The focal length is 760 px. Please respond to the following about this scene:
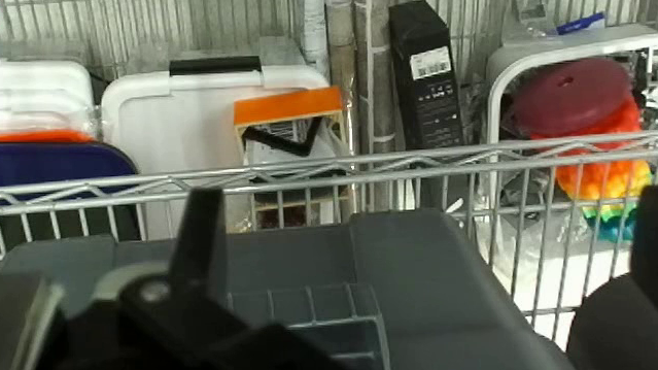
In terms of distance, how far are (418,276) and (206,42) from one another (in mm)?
745

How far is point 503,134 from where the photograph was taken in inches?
43.94

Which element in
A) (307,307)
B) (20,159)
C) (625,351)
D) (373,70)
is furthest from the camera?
(373,70)

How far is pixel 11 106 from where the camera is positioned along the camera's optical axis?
894mm

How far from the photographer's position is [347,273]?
1.623ft

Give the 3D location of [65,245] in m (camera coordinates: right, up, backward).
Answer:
(-0.186, -0.043, -0.529)

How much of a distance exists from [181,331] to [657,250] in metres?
0.100

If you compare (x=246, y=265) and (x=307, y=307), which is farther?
(x=246, y=265)

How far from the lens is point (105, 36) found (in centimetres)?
111.3

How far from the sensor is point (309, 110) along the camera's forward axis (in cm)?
90.9

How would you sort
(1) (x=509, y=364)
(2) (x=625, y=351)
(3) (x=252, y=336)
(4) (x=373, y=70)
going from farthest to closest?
1. (4) (x=373, y=70)
2. (2) (x=625, y=351)
3. (1) (x=509, y=364)
4. (3) (x=252, y=336)

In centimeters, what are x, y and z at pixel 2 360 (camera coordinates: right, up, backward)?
(-4.2, -2.3, -9.8)

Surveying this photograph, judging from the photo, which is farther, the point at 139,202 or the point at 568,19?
the point at 568,19

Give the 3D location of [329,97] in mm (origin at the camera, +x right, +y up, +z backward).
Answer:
(-1, 108, -921)

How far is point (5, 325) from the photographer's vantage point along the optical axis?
0.338 ft

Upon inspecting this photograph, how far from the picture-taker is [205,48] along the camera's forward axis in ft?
3.745

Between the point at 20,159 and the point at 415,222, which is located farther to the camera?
the point at 20,159

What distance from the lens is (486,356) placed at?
41.7 centimetres

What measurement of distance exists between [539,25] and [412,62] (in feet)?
0.738

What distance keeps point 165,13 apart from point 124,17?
61 millimetres

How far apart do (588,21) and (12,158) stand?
2.728ft

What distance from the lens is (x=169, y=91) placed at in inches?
36.14

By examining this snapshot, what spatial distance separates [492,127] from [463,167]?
55.9 centimetres
